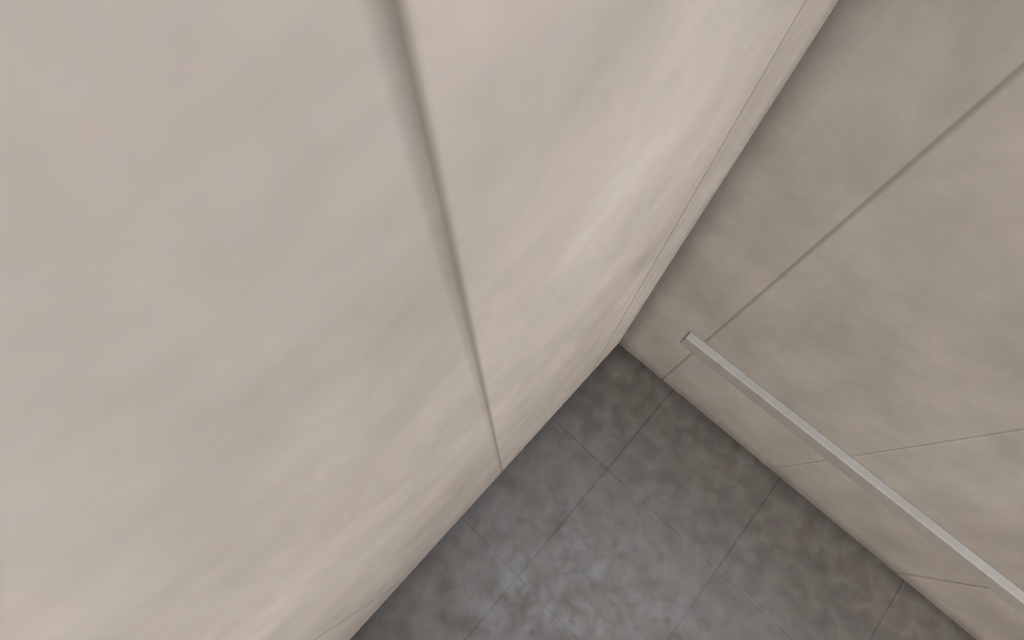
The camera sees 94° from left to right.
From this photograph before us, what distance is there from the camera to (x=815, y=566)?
119.3 centimetres

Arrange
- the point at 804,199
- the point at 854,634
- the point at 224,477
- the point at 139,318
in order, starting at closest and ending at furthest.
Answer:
1. the point at 139,318
2. the point at 224,477
3. the point at 804,199
4. the point at 854,634

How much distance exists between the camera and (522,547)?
120.8cm

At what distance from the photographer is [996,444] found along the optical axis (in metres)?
0.696

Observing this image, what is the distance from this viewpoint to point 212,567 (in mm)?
220

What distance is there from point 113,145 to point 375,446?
0.768 ft

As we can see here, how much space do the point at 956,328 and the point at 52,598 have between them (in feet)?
2.799

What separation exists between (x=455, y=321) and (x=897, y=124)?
541 mm

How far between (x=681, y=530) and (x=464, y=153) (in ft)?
4.275

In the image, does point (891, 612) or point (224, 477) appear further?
point (891, 612)

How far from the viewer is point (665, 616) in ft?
3.781

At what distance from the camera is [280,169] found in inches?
4.07

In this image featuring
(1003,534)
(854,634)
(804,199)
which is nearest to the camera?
(804,199)

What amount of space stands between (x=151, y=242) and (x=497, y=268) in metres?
0.163

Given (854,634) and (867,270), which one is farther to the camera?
(854,634)

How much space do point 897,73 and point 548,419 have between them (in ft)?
3.333

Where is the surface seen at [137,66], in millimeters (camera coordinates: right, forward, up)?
(-56, 72, 38)

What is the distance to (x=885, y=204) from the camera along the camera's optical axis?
0.567 metres

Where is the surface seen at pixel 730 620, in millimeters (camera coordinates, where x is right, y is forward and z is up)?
(526, 1150, -723)

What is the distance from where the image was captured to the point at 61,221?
78mm

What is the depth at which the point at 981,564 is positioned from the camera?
416 millimetres

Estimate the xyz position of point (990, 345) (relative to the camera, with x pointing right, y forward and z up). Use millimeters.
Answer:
(598, 597, -32)

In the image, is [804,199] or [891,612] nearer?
[804,199]
